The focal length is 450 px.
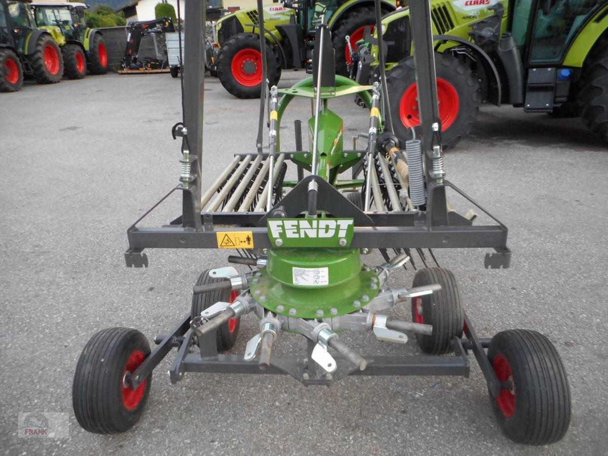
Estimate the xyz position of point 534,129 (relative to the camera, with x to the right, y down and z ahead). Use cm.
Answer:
(331, -142, 650)

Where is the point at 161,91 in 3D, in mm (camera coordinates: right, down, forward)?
(-3536, -3372, 11219)

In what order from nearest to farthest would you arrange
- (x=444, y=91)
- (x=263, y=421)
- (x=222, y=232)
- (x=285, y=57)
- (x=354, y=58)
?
1. (x=222, y=232)
2. (x=263, y=421)
3. (x=444, y=91)
4. (x=354, y=58)
5. (x=285, y=57)

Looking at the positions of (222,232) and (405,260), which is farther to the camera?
(405,260)

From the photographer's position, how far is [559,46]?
505 centimetres

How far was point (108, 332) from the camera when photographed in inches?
70.3

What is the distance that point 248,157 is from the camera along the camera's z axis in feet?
8.90

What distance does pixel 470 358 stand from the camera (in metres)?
2.18

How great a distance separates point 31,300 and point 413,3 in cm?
270

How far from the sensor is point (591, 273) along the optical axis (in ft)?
9.36

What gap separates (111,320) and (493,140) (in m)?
5.29

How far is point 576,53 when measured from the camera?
195 inches

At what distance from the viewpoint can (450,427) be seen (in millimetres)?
1794

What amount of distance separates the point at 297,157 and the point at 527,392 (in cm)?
186

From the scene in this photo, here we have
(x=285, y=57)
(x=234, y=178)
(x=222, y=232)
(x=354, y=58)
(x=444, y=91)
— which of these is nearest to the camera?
(x=222, y=232)

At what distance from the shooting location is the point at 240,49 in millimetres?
8805

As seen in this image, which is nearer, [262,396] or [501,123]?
[262,396]

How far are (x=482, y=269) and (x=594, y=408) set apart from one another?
1.23 m

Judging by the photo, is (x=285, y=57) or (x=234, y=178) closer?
(x=234, y=178)

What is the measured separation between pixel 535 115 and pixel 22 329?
7595mm

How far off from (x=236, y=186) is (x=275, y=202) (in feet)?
1.19

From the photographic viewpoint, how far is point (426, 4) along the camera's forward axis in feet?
4.63

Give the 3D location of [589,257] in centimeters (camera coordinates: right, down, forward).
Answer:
(192, 20, 304)
